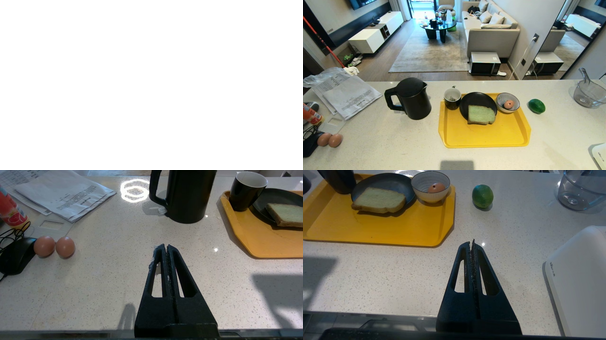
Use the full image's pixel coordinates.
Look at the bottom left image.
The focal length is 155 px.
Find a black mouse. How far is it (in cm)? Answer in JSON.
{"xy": [14, 256], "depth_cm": 38.2}
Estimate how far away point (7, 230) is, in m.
0.446
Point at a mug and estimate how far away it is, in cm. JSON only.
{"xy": [247, 189], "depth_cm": 44.8}
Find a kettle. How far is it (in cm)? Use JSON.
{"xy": [189, 195], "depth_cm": 41.5}
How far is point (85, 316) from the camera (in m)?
0.325
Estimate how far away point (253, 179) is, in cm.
48.5
